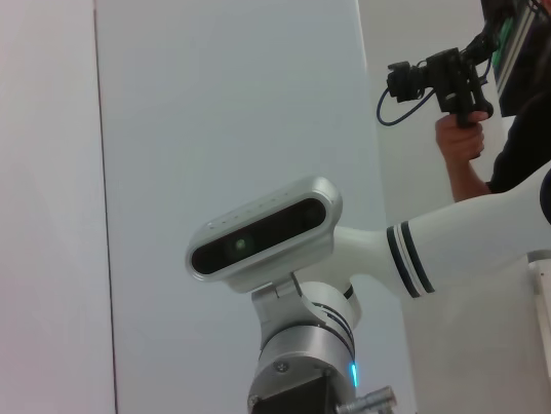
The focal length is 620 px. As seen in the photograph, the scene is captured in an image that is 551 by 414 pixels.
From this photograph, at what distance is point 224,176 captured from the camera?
2.937 ft

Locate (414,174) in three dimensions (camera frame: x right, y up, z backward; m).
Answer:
(0.406, 0.096, -1.828)

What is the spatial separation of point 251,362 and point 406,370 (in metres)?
0.200

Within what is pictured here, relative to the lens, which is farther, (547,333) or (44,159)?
(547,333)

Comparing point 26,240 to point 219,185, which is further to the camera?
point 219,185

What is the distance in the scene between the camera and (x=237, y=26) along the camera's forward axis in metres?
0.932

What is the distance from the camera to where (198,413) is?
82.9 centimetres

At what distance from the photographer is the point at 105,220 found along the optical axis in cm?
90.3

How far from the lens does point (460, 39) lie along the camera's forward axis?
187.7cm

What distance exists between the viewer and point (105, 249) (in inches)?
34.97

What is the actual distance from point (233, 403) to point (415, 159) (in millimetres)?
1180

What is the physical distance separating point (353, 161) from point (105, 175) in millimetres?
365

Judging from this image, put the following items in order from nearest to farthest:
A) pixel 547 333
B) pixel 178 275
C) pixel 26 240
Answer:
pixel 26 240
pixel 178 275
pixel 547 333

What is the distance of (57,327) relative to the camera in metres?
0.739

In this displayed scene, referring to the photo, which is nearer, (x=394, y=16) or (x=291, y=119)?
(x=291, y=119)

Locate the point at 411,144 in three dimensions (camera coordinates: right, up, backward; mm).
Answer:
(403, 185, -1843)

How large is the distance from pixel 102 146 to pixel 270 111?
0.256m

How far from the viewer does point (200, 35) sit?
941 millimetres

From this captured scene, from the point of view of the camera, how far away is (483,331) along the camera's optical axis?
5.847 feet

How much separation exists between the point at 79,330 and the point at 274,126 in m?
0.377

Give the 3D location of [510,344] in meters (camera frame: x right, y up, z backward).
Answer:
(0.658, -0.386, -1.766)

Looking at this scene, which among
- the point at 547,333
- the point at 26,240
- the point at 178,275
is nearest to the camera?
the point at 26,240

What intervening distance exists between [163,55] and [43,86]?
0.209 metres
